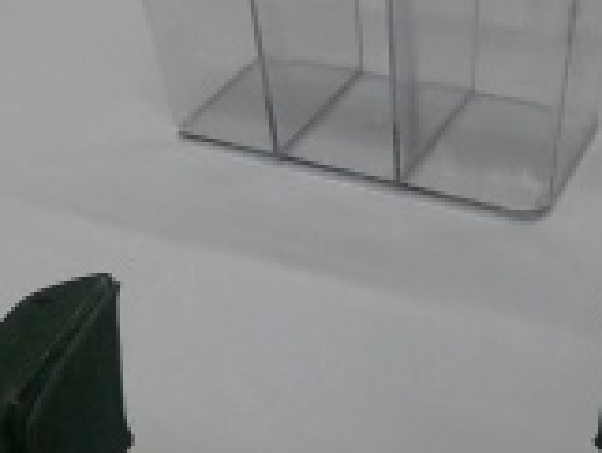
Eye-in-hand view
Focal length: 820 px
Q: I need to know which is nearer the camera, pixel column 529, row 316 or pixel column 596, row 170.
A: Pixel column 529, row 316
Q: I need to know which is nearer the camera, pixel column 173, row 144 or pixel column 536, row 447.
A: Pixel column 536, row 447
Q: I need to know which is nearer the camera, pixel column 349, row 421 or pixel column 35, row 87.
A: Pixel column 349, row 421
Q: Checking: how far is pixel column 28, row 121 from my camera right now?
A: About 29.7 cm
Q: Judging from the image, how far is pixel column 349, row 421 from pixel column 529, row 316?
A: About 5.3 cm
